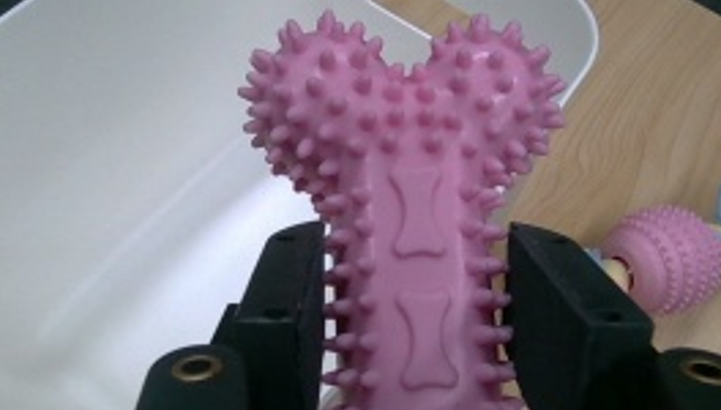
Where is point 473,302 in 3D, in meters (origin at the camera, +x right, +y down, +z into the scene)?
(0.016, 0.014, 0.085)

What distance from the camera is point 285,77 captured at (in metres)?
0.095

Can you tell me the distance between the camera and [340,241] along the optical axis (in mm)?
87

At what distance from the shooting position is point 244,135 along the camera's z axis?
0.360 metres

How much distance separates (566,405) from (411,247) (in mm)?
30

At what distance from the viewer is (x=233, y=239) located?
337 mm

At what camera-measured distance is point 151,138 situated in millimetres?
310

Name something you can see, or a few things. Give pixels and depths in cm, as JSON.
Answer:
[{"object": "bone", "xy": [421, 280], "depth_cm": 8.4}, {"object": "open bin", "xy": [25, 184], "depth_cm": 26.3}]

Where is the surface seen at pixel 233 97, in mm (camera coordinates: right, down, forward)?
(-72, -61, 340)

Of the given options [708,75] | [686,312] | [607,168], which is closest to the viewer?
[686,312]

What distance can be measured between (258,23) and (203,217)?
0.112 metres

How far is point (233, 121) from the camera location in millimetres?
350

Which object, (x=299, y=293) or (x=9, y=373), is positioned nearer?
(x=299, y=293)

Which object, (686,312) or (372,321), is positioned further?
(686,312)

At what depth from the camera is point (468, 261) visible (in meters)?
0.087

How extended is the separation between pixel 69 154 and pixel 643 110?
1.119ft

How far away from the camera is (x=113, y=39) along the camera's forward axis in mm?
264
